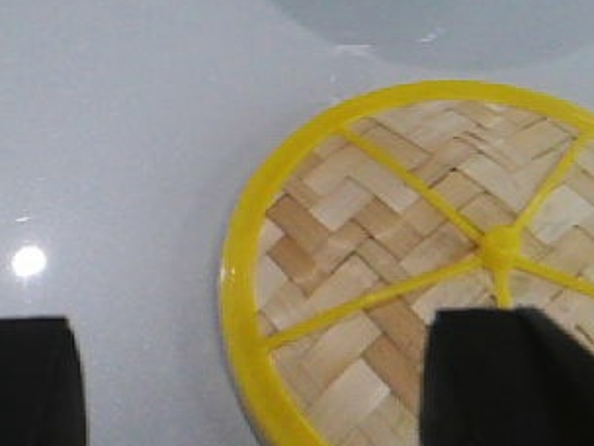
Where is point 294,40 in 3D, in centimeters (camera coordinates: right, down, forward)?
(-0.1, -9.7, 50.6)

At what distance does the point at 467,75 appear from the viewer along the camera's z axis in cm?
49.8

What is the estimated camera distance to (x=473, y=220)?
405 millimetres

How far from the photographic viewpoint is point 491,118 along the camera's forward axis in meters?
0.451

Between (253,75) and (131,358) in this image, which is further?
(253,75)

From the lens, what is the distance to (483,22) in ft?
1.702

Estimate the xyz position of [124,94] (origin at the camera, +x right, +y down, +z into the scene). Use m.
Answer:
(-0.088, -0.065, 0.481)

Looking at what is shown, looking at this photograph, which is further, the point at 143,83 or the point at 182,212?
the point at 143,83

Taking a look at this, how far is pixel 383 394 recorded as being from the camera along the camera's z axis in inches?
14.77

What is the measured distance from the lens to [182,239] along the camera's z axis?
43.9 centimetres

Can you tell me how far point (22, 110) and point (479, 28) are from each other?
0.244 m

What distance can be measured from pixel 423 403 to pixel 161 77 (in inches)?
15.43

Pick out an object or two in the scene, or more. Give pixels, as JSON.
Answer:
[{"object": "woven lid", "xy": [501, 296]}]

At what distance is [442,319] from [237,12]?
0.425m

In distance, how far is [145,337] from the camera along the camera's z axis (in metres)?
0.412

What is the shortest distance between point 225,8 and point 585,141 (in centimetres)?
19.9

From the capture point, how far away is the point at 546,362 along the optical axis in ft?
0.329

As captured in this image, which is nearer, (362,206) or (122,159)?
(362,206)
